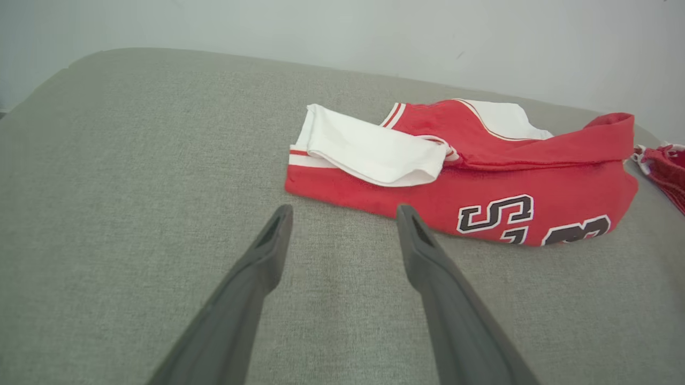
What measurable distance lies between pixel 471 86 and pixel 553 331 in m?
0.548

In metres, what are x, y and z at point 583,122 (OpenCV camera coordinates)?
(0.409, -0.107, 0.422)

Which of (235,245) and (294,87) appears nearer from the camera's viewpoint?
(235,245)

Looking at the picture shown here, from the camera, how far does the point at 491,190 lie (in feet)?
0.732

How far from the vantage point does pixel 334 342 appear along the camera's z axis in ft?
0.548

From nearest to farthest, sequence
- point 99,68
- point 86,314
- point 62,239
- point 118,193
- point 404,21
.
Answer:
point 86,314 < point 62,239 < point 118,193 < point 99,68 < point 404,21

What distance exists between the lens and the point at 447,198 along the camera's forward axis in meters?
0.219

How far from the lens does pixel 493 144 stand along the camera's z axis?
30.1cm

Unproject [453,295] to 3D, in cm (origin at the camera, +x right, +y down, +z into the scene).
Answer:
(2.8, 2.7, 6.4)

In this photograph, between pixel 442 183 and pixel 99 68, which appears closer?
pixel 442 183

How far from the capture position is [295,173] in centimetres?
21.3

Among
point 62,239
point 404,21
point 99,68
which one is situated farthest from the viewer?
point 404,21

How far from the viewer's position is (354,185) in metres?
0.219

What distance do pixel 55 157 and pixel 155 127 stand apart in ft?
0.276

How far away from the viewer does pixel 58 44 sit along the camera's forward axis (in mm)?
481

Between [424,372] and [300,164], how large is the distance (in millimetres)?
171

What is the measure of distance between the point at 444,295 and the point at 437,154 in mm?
165

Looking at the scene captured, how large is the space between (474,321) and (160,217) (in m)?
0.214

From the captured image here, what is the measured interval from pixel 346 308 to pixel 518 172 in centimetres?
19.5

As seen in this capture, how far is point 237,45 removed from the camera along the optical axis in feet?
1.671

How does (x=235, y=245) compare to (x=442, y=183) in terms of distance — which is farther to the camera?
(x=442, y=183)

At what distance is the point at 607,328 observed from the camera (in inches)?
7.99

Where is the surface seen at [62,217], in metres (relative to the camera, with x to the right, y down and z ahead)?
(-0.206, 0.023, 0.184)
